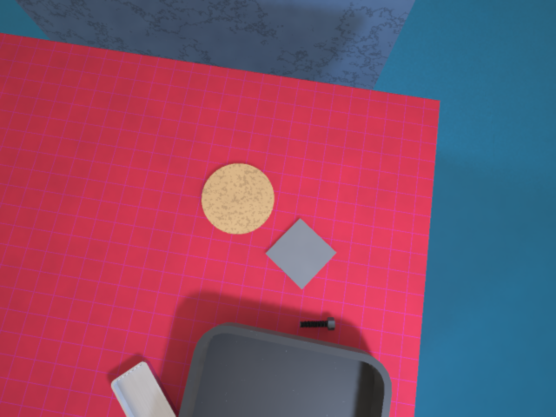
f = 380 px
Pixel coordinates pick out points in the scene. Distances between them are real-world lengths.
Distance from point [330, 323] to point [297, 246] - 9.4 cm
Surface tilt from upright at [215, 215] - 90 deg
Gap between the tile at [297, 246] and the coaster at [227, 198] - 2.7 cm
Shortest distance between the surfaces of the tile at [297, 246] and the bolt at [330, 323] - 3.4 cm
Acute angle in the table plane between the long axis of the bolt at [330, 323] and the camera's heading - 88 deg
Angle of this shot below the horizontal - 77 deg
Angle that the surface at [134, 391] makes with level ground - 0 deg
